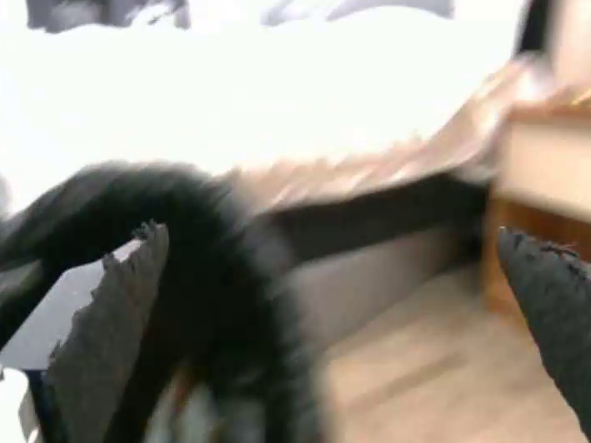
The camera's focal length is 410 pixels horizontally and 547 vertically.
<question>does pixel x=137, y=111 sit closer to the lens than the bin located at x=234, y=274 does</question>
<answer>No</answer>
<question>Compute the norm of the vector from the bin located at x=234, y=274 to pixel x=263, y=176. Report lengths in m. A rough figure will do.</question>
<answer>0.52 m</answer>
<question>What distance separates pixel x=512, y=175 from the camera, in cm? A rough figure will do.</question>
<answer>103 cm</answer>
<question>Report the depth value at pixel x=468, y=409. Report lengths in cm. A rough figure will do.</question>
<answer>83 cm</answer>
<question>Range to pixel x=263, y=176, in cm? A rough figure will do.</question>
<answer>77 cm</answer>
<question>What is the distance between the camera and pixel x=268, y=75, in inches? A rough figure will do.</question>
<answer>30 in</answer>
